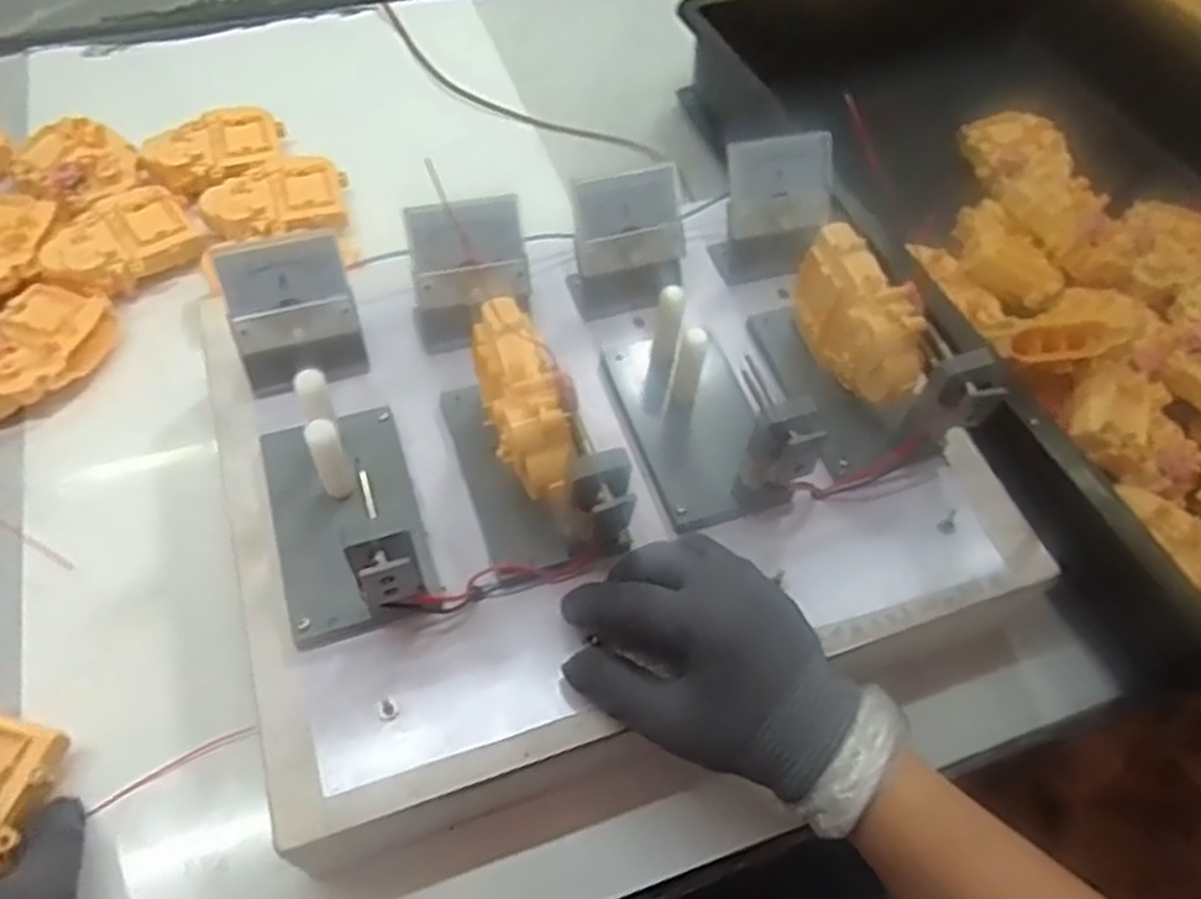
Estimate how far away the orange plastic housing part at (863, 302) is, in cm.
46.1
